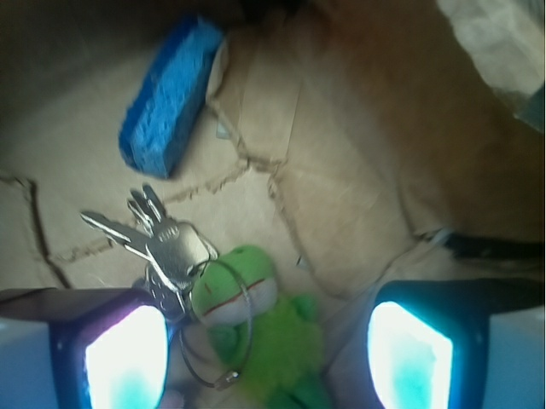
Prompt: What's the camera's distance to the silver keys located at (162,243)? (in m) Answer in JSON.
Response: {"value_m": 0.129}

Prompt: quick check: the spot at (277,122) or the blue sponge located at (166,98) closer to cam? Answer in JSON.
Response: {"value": "blue sponge located at (166,98)"}

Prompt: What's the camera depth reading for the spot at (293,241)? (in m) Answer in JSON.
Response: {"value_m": 0.141}

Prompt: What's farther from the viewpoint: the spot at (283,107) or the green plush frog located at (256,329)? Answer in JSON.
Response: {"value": "spot at (283,107)"}

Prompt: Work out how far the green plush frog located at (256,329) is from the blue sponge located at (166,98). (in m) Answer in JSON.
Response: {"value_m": 0.100}

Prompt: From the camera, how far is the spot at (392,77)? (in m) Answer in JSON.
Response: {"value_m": 0.124}

